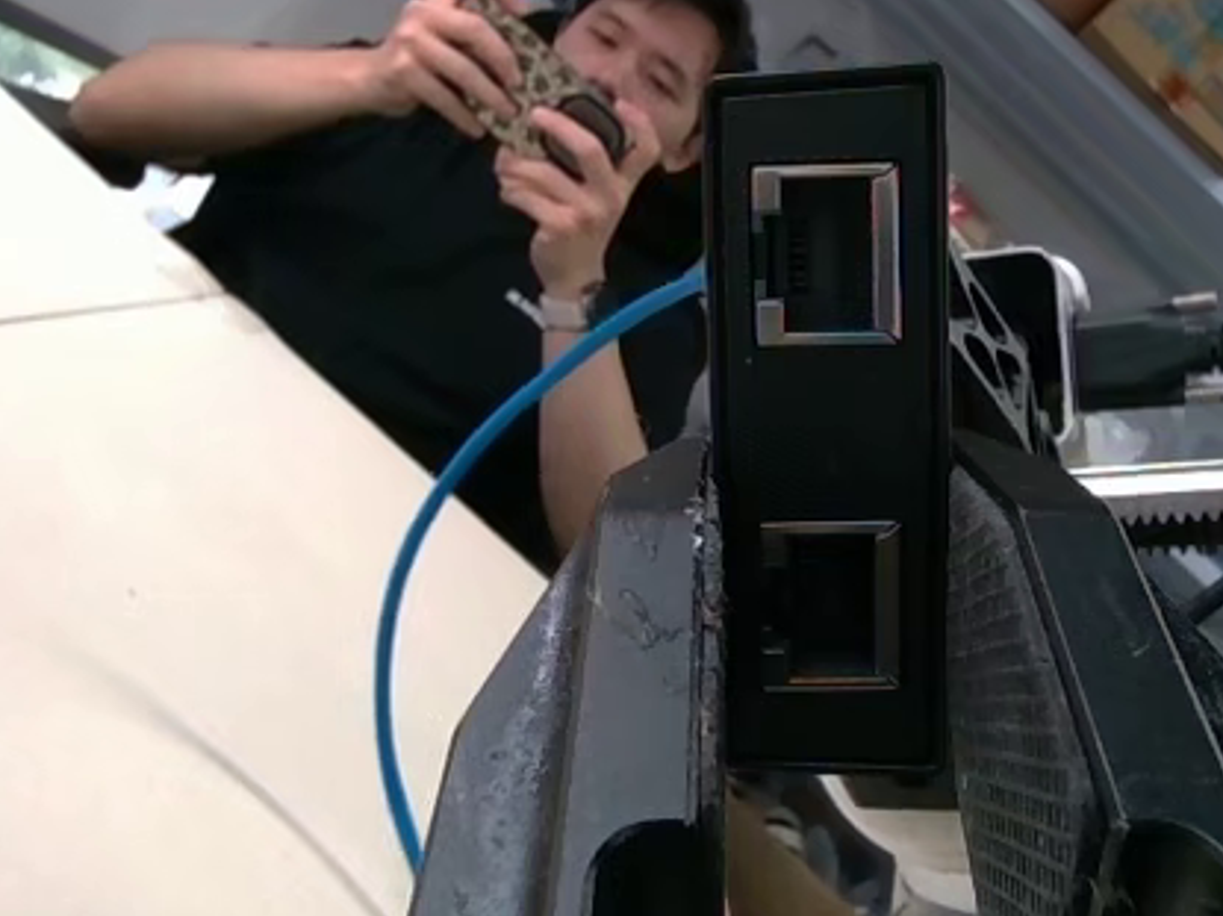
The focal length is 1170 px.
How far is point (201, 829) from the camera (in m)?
0.29
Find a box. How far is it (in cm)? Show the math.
Position in the image: (826, 407)
Endpoints: (831, 72), (831, 770)
Size in the image = 770 - 72 = 698 px
Physical size: about 5.7 cm
Depth = focal length * physical size / size in the image = 1170 * 5.7 / 698 = 9.6 cm
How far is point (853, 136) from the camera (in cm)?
9.5
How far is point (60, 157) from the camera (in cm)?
65.4
